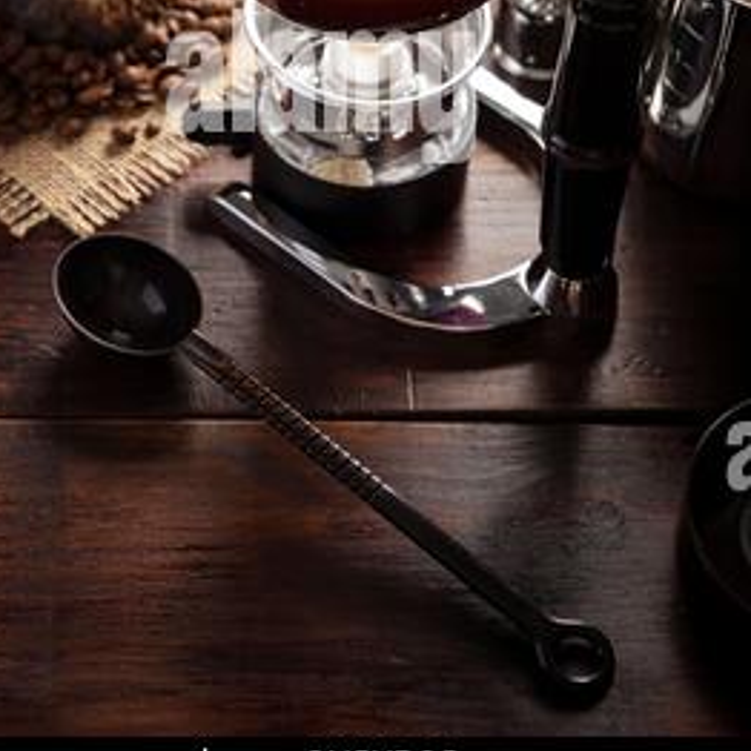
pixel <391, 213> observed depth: 940 mm.
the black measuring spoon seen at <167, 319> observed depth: 914 mm.
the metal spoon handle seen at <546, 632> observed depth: 849 mm.
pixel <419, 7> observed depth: 884 mm.
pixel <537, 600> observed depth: 864 mm.
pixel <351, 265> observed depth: 935 mm.
